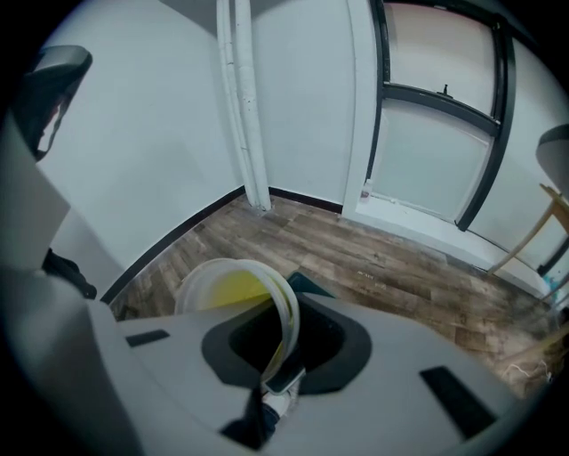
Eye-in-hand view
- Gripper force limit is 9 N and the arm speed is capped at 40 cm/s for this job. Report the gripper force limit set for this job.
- The gripper force limit is 9 N.
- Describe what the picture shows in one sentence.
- A wide-angle view from a gripper shows a pale round container with a yellow inside at its jaws, with a wood-look floor, white walls, pipes and a dark-framed window beyond.
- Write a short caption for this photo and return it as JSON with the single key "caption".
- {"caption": "A gripper holding a white and yellow round container in a room with a wood-look floor"}
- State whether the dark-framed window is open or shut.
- The window looks shut.
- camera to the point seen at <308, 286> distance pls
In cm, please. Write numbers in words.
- thirty-six centimetres
